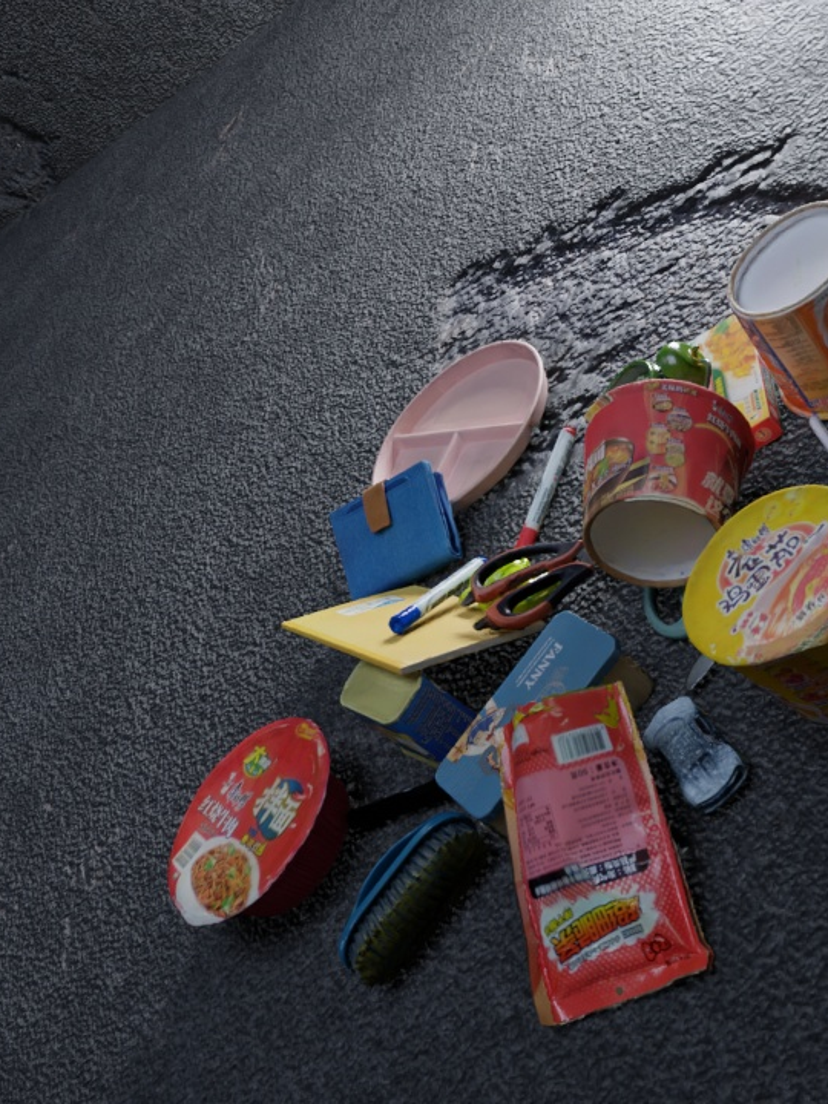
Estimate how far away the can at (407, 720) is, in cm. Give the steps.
Edge pixels: (353, 669), (455, 743)
Physical span parallel to the image plane ≈ 10.5 cm
Span in the image = sqrt((455 - 353)^2 + (743 - 669)^2) = 126 px
Focal length ≈ 1410 px
Distance from the camera = focal length * physical span / span in the image = 1410 * 10.5 / 126 = 117.5 cm
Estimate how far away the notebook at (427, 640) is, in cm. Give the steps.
Edge pixels: (282, 622), (538, 629)
Physical span parallel to the image plane ≈ 22.3 cm
Span in the image = sqrt((538 - 282)^2 + (629 - 622)^2) = 256 px
Distance from the camera = focal length * physical span / span in the image = 1410 * 22.3 / 256 = 122.8 cm
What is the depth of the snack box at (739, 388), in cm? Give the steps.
Edge pixels: (708, 328), (775, 441)
Physical span parallel to the image plane ≈ 11.2 cm
Span in the image = sqrt((775 - 708)^2 + (441 - 328)^2) = 131 px
Distance from the camera = focal length * physical span / span in the image = 1410 * 11.2 / 131 = 120.5 cm
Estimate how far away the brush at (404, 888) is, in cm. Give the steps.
Edge pixels: (467, 815), (349, 969)
Physical span parallel to the image plane ≈ 14.8 cm
Span in the image = sqrt((467 - 349)^2 + (969 - 815)^2) = 194 px
Distance from the camera = focal length * physical span / span in the image = 1410 * 14.8 / 194 = 107.6 cm
